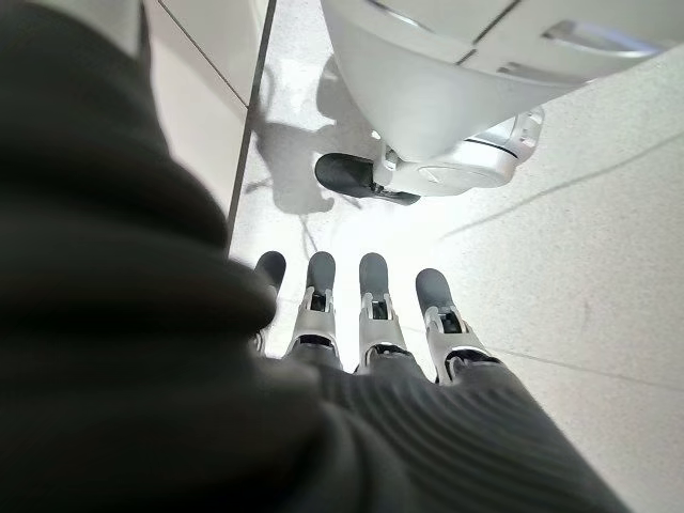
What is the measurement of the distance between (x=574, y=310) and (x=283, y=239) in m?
0.508

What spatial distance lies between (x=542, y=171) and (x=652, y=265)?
255 millimetres

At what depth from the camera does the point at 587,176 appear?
521mm

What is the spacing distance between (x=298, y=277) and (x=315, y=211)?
0.385 feet

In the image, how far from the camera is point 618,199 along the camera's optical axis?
524 mm

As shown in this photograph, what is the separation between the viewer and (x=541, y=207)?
0.525 m

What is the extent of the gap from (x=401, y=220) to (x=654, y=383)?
53.7 cm

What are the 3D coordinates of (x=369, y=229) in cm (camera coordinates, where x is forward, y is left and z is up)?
(53.7, -9.3, 5.2)

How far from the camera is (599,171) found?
0.521m

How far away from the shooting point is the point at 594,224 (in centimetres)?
52.7

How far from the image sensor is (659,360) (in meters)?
0.545

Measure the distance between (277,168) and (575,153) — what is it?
492mm

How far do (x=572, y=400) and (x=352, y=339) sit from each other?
15.55 inches

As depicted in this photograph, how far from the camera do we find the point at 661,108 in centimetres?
51.6

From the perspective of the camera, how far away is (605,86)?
1.684 feet

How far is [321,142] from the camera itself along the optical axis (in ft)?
1.757

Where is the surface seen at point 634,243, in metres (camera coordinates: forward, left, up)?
(0.530, -0.539, 0.028)

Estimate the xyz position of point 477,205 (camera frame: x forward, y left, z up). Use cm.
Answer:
(52.5, -26.8, 8.9)
